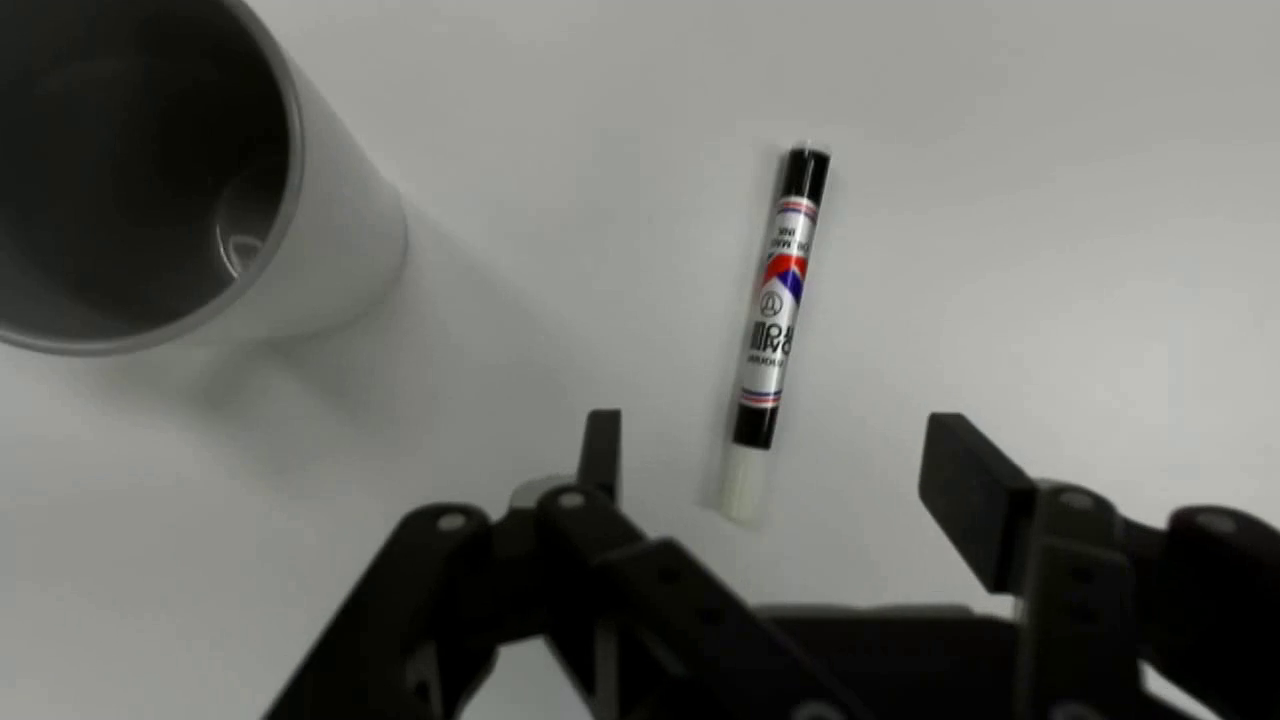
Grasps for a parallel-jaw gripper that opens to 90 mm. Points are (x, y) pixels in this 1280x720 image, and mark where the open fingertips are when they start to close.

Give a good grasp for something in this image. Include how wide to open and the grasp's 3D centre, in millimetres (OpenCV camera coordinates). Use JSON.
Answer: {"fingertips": [[728, 314], [819, 322]], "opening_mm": 37, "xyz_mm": [51, -18, 288]}

